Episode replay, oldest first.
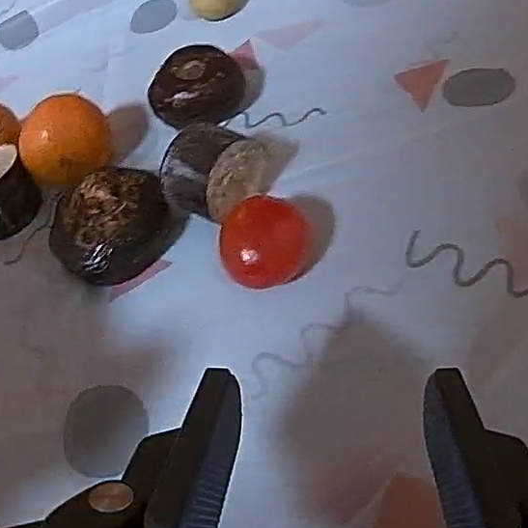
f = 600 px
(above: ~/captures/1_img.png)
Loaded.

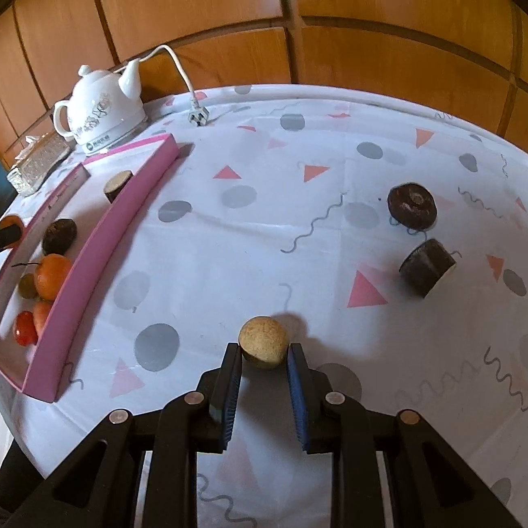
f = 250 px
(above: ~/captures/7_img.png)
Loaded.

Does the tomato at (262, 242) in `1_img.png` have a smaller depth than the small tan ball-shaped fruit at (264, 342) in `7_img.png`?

No.

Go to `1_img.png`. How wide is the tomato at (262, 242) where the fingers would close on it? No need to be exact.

29 mm.

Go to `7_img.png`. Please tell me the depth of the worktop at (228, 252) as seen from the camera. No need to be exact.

173 mm.

